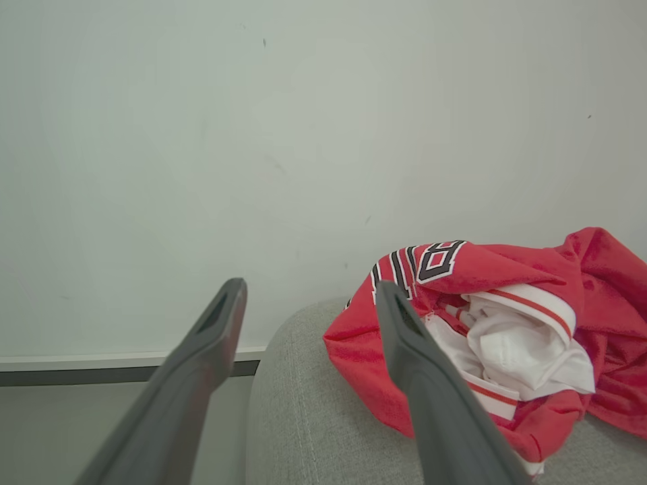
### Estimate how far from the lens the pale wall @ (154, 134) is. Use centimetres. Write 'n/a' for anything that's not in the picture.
approx. 46.3 centimetres

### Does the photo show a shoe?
no

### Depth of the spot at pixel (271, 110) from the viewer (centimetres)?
approx. 48.0 centimetres

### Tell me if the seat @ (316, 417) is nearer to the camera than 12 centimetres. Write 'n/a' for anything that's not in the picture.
no

